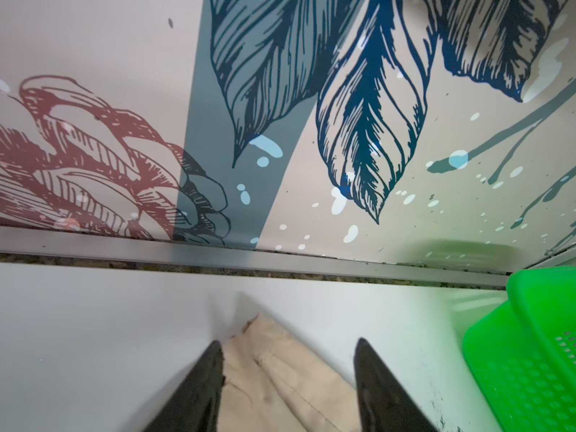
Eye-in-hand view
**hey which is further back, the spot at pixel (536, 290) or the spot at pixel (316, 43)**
spot at pixel (536, 290)

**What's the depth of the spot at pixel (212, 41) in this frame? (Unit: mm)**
139

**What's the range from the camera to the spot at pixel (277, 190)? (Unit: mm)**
232

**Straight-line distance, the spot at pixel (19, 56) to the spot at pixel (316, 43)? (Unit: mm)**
165

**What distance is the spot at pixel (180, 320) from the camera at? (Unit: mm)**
192

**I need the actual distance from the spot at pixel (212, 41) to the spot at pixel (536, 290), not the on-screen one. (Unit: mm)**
392

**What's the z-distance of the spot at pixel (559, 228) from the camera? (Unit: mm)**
383

